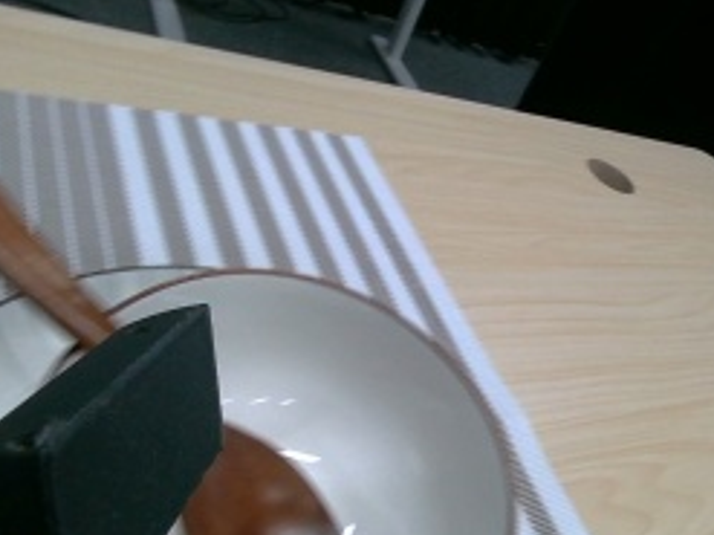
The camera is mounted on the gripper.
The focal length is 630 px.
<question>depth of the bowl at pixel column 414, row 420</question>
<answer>Looks like 0.192 m.</answer>
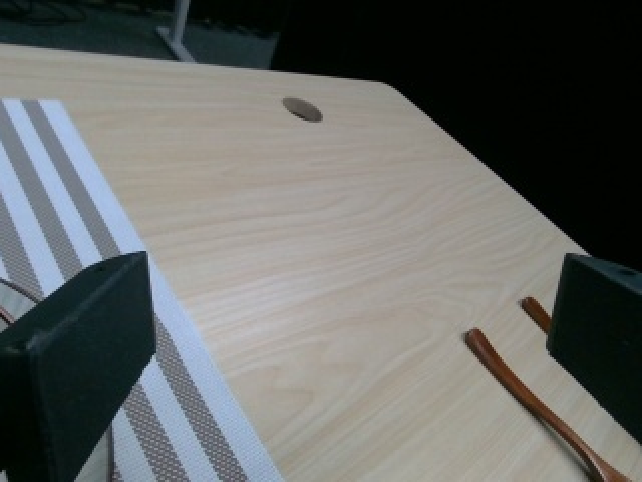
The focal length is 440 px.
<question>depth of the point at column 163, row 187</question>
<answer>Looks like 0.308 m.</answer>
